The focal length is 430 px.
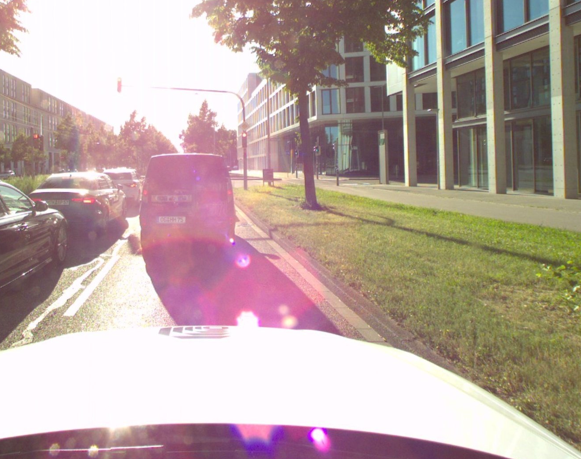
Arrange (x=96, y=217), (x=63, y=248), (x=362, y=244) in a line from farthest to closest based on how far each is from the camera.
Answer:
(x=96, y=217) → (x=362, y=244) → (x=63, y=248)

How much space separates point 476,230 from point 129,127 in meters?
60.7

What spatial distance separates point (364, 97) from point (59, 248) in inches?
1888

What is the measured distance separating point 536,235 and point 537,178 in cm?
3027

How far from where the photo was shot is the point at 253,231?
34.1 feet

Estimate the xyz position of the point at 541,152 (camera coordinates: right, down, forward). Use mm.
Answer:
(11514, -3860, 23687)

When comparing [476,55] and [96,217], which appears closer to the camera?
[96,217]

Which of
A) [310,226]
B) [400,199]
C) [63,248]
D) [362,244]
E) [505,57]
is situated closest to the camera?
[63,248]

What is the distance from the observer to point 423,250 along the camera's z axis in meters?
7.72

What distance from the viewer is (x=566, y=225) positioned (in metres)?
12.2

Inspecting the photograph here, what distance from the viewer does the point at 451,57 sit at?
84.1 ft

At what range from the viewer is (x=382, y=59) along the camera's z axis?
15.2m

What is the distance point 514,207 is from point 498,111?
8.18 meters

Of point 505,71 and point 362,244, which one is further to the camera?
point 505,71

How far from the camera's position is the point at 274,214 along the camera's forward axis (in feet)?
39.4

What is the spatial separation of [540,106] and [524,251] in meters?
17.9

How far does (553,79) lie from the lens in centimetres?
1935

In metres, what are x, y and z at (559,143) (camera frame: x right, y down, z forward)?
(10.16, -3.51, 19.57)

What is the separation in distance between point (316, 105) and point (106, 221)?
4337 centimetres

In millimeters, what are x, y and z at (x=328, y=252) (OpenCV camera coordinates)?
(500, 334, 7112)

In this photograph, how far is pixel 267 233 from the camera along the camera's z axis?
32.6 feet

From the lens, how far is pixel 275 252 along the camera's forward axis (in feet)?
26.1

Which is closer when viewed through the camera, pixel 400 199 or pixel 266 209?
pixel 266 209
